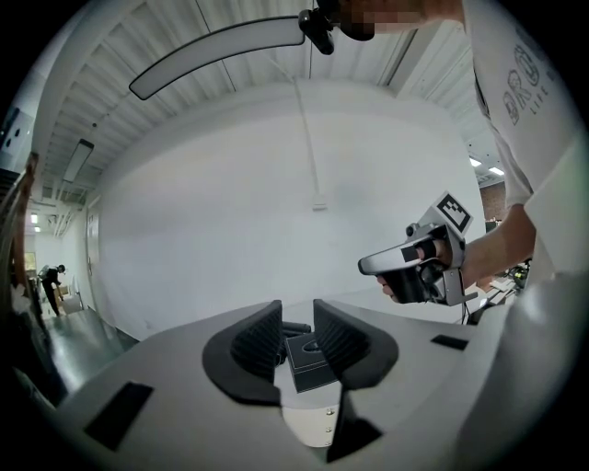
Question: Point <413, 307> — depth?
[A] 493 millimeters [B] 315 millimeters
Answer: [A] 493 millimeters

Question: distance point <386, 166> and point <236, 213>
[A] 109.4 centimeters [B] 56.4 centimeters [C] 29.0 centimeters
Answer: [A] 109.4 centimeters

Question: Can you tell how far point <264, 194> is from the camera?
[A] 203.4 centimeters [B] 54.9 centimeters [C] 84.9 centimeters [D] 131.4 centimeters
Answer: [C] 84.9 centimeters

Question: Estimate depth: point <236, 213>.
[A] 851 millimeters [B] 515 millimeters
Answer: [A] 851 millimeters

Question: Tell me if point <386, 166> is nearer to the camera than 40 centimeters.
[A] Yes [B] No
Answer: [B] No

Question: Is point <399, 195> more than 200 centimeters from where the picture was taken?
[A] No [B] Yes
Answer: [A] No

